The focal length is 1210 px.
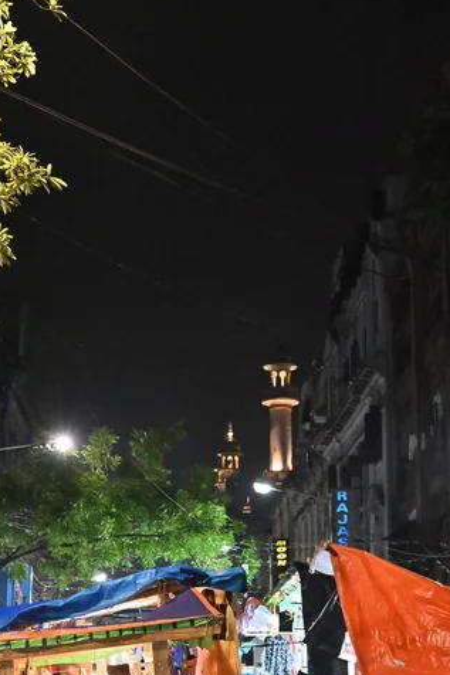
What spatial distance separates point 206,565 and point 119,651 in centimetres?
2196

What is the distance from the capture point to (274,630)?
29.0 metres

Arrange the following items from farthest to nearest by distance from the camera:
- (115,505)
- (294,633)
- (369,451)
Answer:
(369,451), (115,505), (294,633)

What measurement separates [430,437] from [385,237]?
1207cm

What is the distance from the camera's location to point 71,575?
34.4 meters

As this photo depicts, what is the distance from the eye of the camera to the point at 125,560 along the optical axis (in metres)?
33.6

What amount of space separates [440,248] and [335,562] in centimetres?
2672

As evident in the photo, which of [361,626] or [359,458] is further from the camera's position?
[359,458]

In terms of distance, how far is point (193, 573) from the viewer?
13.0 m

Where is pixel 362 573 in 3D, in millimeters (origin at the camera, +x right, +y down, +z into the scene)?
(1303, 2237, 11374)

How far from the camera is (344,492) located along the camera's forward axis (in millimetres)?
55301

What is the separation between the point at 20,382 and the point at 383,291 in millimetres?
28589

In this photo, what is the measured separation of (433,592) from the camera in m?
11.3

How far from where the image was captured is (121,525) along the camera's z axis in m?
32.6

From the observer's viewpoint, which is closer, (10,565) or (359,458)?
(10,565)

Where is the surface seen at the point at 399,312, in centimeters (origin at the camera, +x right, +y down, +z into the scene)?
(691, -98, 4788)

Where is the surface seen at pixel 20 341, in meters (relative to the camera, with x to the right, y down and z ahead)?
(-12.45, 0.22, 73.32)

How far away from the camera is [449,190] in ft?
46.2

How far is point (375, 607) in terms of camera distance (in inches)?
443

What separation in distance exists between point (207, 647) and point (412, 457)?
106 ft

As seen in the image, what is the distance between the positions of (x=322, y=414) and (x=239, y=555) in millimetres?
30860

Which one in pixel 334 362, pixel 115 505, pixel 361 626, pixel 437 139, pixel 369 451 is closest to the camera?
pixel 361 626
